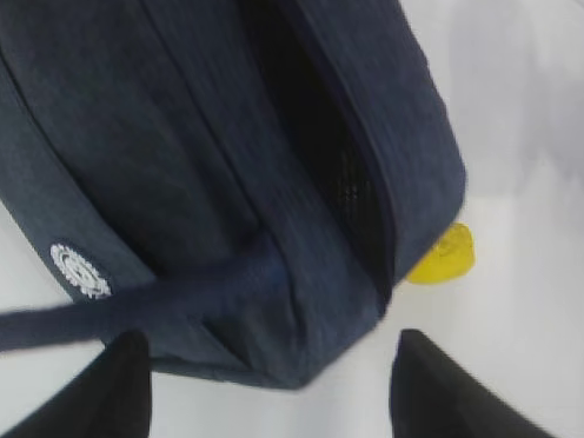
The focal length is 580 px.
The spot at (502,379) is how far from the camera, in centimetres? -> 49.5 centimetres
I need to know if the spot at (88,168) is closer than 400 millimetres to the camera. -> Yes
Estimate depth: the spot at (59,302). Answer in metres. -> 0.301 metres
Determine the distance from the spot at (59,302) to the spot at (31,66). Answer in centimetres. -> 17.0 centimetres
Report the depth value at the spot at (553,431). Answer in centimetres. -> 53.2 centimetres
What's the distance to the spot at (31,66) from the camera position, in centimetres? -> 16.3 centimetres
